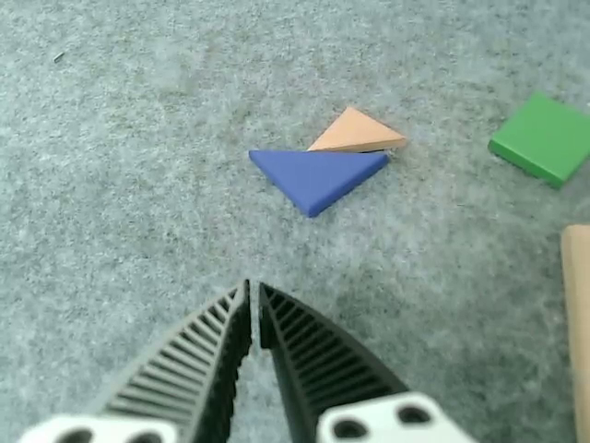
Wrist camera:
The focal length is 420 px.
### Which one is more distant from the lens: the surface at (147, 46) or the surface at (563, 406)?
surface at (147, 46)

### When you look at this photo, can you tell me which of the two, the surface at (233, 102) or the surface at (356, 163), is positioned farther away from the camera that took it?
surface at (233, 102)

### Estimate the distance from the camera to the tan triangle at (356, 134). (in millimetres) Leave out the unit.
202

